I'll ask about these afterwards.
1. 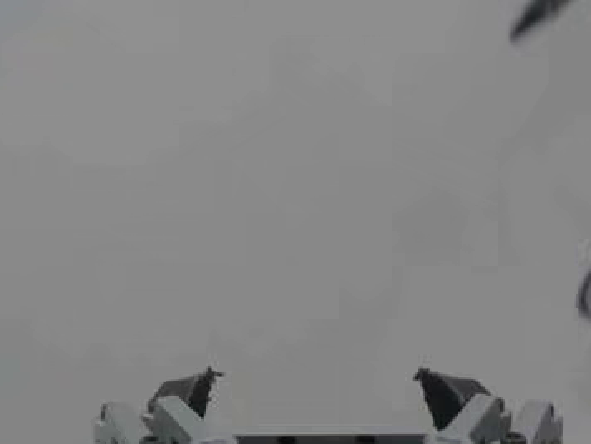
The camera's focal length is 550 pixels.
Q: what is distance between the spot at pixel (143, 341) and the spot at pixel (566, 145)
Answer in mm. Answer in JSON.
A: {"estimate_mm": 569}
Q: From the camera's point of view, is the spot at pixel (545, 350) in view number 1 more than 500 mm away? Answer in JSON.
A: {"estimate": true}
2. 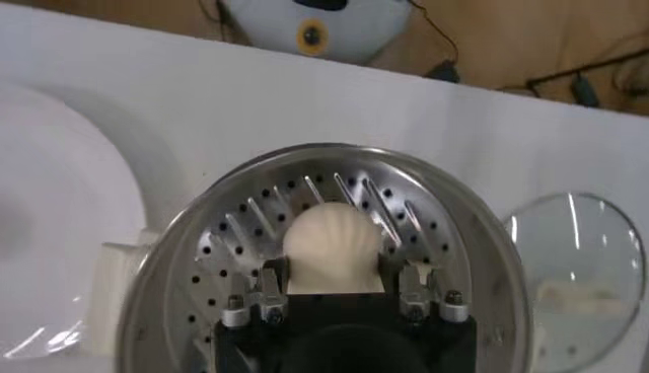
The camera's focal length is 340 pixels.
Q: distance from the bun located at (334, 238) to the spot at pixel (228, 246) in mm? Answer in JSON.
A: {"estimate_mm": 91}
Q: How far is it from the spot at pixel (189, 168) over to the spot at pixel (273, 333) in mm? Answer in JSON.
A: {"estimate_mm": 331}
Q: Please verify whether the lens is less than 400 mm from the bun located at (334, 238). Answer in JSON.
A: {"estimate": true}
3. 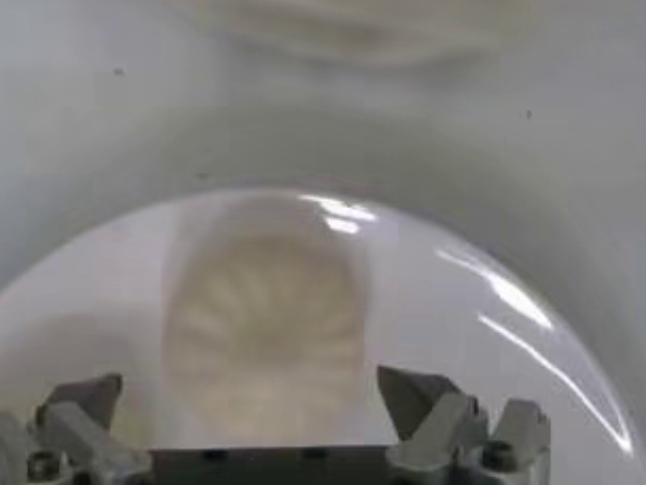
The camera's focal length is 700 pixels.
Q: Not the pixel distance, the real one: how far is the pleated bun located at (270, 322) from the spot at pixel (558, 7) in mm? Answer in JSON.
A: {"estimate_mm": 205}
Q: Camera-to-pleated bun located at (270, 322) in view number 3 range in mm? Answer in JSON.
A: {"estimate_mm": 289}
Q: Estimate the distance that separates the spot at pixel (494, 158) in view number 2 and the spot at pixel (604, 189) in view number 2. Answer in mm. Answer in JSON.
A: {"estimate_mm": 191}
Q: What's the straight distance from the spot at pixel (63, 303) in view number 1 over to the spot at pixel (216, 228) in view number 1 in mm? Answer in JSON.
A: {"estimate_mm": 216}
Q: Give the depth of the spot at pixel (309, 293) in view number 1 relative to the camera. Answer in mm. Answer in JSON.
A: {"estimate_mm": 667}
